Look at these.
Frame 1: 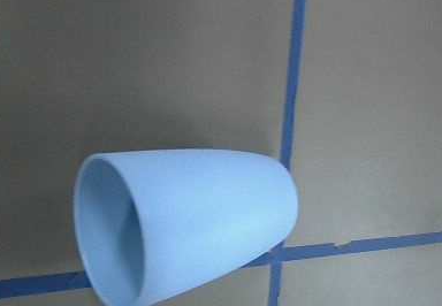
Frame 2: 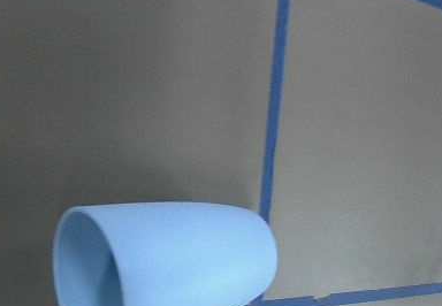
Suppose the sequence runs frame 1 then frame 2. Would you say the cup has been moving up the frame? No.
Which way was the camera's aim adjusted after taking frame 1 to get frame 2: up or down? Up.
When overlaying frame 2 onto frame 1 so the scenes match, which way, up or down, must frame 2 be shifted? Up.
